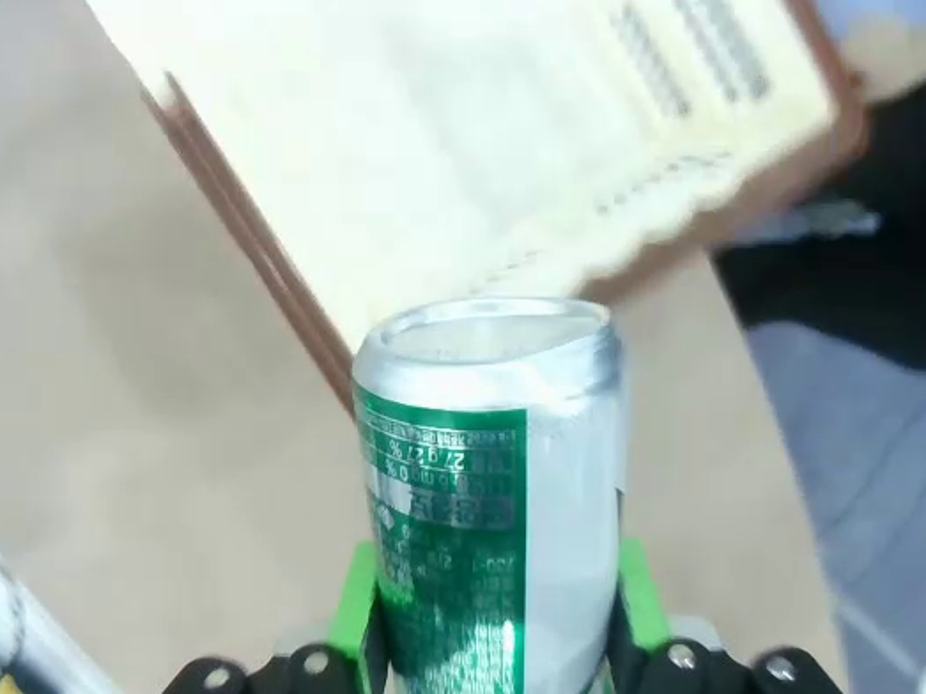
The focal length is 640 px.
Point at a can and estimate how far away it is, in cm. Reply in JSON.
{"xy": [489, 400], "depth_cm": 9.6}
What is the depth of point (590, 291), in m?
0.228
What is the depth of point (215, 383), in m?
0.416
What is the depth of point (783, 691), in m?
0.085
